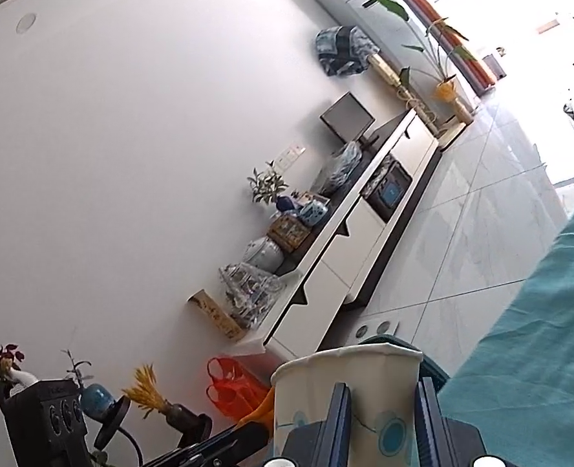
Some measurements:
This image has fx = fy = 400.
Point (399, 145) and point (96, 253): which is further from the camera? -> point (399, 145)
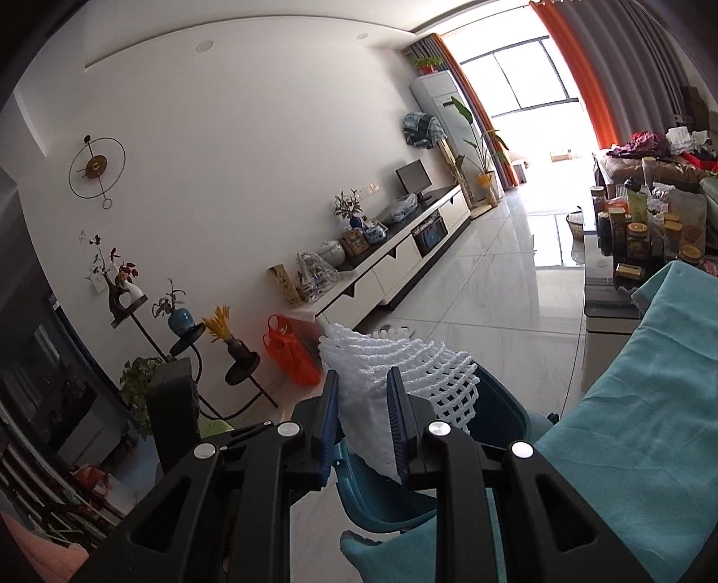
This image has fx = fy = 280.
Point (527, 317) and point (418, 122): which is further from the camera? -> point (418, 122)
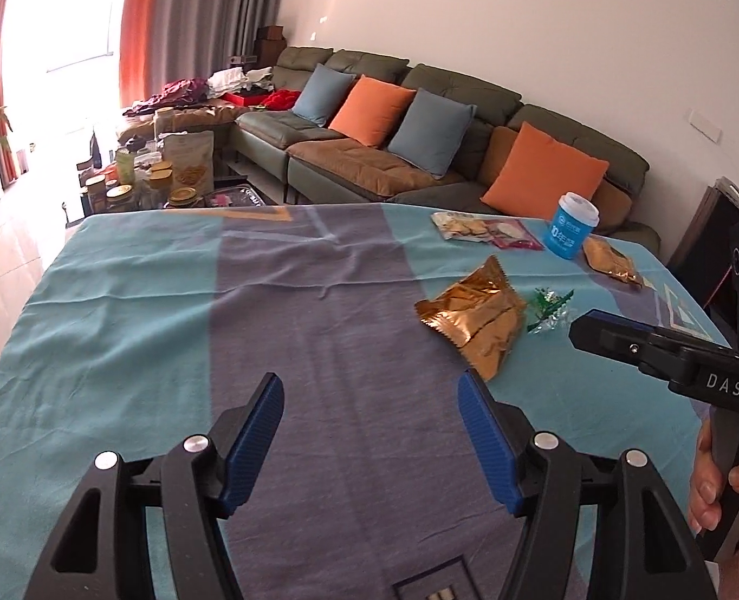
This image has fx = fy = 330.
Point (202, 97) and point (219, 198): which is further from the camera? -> point (202, 97)
